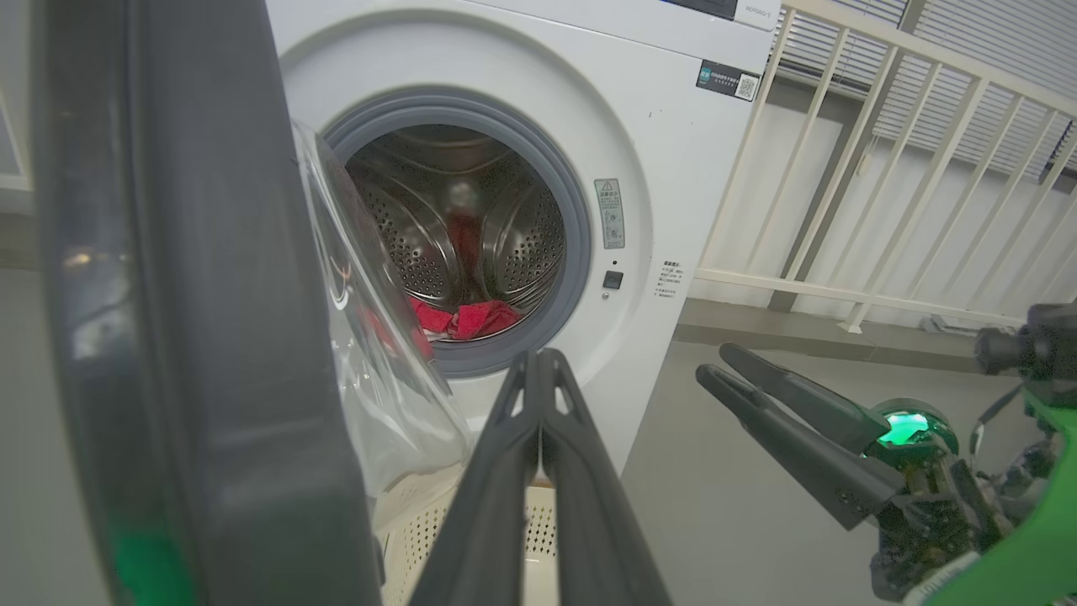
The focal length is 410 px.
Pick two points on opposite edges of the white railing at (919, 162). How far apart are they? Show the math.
Actual span ≈ 86.6 cm
Edge pixels: (872, 307), (956, 53)
Span in pixels = sqrt((956 - 872)^2 + (307 - 53)^2) = 268 px
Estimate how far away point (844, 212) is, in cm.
143.1
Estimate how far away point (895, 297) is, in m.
1.54
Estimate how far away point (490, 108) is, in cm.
39.7
